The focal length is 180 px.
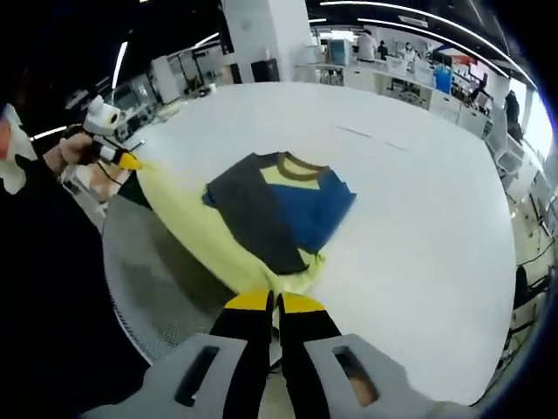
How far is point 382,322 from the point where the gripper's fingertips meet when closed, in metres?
0.196

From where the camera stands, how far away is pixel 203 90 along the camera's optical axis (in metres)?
1.397

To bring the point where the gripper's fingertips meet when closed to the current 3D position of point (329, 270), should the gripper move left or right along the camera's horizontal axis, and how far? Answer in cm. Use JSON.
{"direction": "right", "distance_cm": 7.4}

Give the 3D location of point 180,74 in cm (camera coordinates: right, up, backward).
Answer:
(-314.7, 448.0, -426.4)

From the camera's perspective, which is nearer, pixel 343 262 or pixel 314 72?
pixel 343 262

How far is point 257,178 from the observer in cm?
43.9

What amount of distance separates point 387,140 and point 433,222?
0.325 meters

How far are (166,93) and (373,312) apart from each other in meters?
6.946

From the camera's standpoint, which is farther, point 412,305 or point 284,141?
point 284,141

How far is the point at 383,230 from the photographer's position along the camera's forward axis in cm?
30.0

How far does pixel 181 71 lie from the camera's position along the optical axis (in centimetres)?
419.9

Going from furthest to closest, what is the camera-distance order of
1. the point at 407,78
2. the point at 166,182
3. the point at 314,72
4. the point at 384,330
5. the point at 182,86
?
the point at 182,86, the point at 314,72, the point at 407,78, the point at 166,182, the point at 384,330

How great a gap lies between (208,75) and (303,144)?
19.790 feet

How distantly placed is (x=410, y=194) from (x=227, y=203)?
1.374 feet

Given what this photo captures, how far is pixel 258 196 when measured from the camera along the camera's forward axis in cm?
40.0

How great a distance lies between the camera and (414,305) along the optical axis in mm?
200

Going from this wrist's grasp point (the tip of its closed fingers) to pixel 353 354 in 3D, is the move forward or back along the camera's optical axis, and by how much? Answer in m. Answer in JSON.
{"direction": "back", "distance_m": 0.080}

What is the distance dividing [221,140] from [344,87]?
87.0 cm

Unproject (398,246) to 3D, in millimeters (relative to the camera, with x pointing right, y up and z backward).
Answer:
(218, -64, -273)

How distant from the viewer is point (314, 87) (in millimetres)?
959

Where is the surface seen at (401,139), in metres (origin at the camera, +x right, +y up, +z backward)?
(0.423, 0.239, -0.482)

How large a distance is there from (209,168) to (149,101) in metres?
6.303

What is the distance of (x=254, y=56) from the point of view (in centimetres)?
229.1

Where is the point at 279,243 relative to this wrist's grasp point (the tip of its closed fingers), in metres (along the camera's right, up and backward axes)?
(-0.004, -0.003, -0.190)

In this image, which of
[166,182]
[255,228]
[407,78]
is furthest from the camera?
[407,78]

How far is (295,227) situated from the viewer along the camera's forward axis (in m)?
0.336

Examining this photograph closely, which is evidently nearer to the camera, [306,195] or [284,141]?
[306,195]
